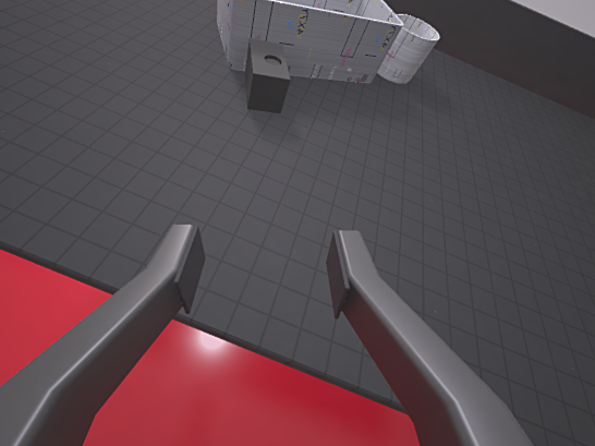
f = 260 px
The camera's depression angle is 54 degrees.
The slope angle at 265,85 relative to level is 90 degrees.
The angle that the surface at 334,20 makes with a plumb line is 0 degrees.
